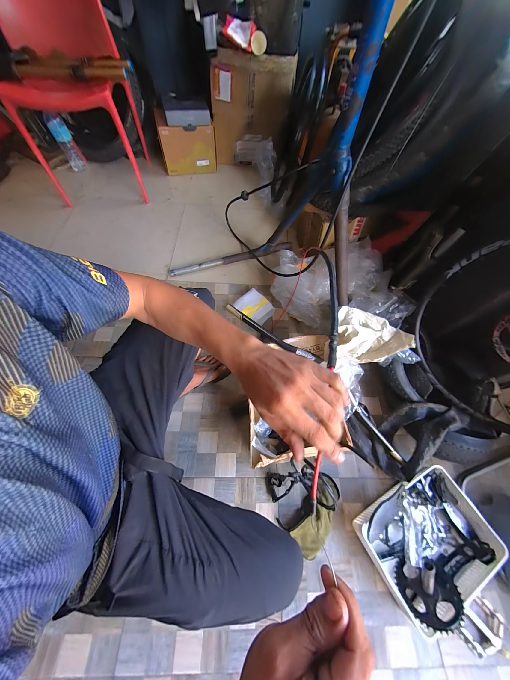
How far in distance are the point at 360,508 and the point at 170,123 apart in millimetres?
1926

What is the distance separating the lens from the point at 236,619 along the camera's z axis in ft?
1.262

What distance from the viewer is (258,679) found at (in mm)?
168

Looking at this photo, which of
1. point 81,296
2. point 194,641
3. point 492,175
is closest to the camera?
point 81,296

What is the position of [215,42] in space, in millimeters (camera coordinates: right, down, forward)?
(-181, -1374, 1041)

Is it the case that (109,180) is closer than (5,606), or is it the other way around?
(5,606)

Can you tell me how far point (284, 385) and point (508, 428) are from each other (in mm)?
890

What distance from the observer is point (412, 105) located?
2.074 ft

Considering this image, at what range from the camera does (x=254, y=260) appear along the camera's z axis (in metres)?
1.137

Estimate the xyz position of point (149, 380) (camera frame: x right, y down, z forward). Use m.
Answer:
(-0.209, 0.081, 0.448)

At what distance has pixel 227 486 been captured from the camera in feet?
2.316

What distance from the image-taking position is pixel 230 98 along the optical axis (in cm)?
126.0

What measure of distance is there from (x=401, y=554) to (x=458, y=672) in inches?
9.24

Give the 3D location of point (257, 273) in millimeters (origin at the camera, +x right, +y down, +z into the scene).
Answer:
(11, -329, 1105)

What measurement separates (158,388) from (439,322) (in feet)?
3.037

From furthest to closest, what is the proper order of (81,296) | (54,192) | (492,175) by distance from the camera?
(54,192) > (492,175) > (81,296)

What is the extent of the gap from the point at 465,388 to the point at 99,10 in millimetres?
2215

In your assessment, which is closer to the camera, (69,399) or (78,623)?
(69,399)

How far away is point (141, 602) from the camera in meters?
0.369

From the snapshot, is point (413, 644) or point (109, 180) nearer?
point (413, 644)

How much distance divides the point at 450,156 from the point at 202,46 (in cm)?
123.6

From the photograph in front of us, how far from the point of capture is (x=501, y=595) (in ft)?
2.062

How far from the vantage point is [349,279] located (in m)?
0.932
